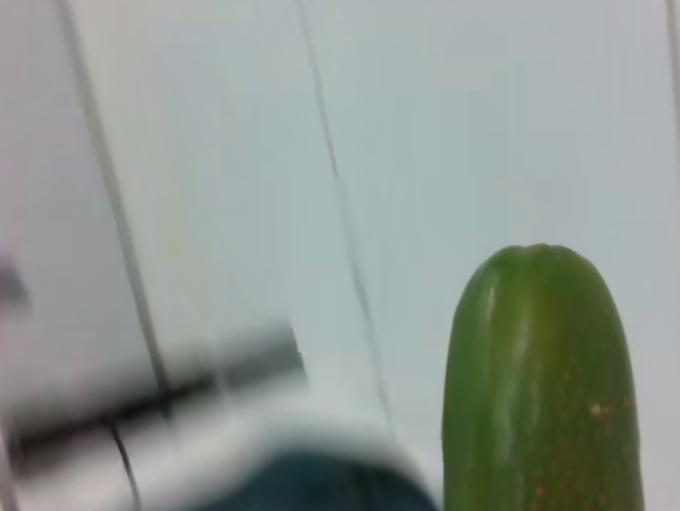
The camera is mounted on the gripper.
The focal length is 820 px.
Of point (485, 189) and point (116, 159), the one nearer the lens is point (485, 189).
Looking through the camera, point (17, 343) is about 1.53 metres away.
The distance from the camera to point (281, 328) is 1.05 metres.
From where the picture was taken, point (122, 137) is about 1.36 metres away.
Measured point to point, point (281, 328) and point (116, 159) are 0.55 metres apart.
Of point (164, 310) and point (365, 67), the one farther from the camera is point (164, 310).
